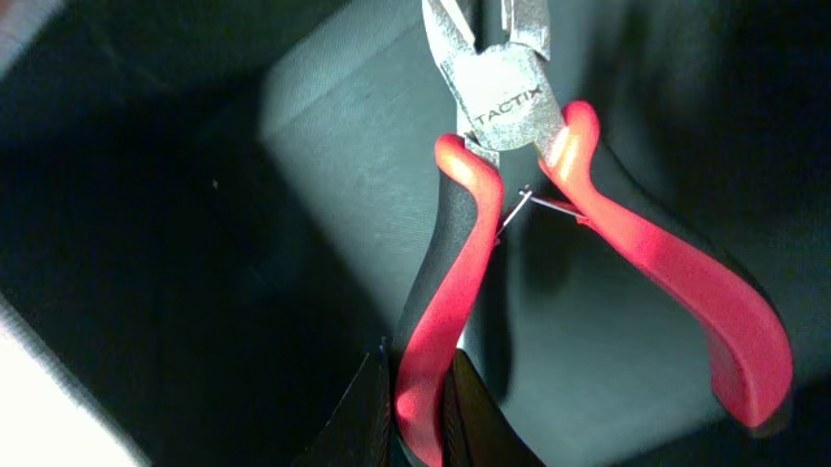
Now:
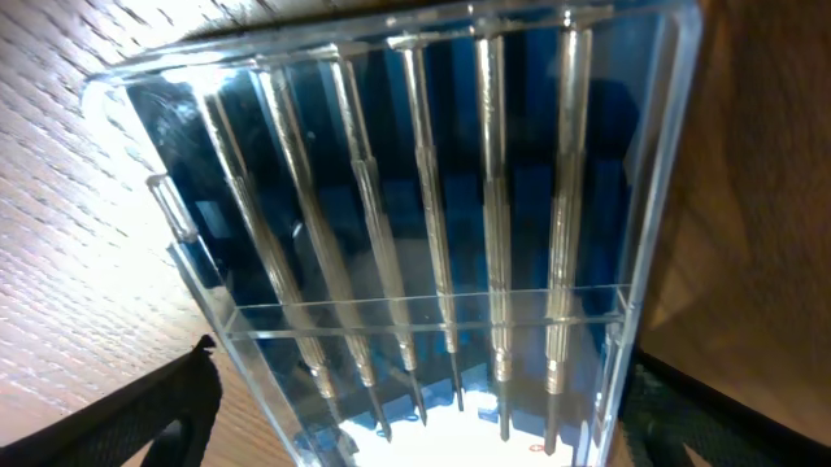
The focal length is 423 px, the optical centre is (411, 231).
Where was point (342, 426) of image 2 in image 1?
out of view
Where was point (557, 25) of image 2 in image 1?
out of view
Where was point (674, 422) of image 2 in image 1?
on the gripper
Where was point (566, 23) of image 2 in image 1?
out of view
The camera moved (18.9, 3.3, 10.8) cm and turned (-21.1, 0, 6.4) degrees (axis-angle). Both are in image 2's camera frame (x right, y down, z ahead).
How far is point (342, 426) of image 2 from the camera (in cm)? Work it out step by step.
Match in image 1: out of view, so can't triangulate
Depth by eye ≈ 10.3 cm
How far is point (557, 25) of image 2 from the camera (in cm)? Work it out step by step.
Match in image 1: out of view, so can't triangulate
Depth by eye ≈ 5.5 cm
